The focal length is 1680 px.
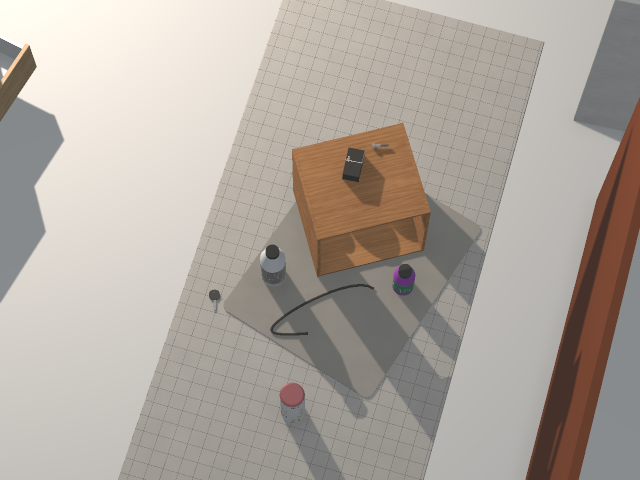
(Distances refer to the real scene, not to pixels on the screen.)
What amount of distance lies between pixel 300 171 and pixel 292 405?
1.625 ft

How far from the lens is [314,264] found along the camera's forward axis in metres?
3.712

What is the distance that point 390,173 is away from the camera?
355.8 centimetres

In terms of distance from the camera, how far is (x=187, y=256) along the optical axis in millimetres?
4621

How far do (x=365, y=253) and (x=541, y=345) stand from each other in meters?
0.976

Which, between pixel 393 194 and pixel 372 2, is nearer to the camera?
pixel 393 194

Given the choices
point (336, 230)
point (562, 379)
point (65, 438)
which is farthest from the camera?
point (65, 438)

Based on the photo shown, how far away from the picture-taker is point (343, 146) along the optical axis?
358.0 centimetres

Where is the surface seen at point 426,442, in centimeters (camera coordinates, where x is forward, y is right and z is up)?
(359.3, 22.8, -43.4)

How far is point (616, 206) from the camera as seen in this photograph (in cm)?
382.8

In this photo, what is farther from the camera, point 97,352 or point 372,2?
point 97,352

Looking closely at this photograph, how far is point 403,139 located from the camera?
3586 mm

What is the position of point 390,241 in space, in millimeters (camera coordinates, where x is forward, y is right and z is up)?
(3745, 158, -3)

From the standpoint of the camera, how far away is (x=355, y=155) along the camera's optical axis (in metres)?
3.543

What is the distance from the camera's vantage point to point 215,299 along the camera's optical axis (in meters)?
3.701

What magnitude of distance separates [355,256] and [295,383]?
373 millimetres

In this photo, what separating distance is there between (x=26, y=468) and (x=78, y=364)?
12.20 inches
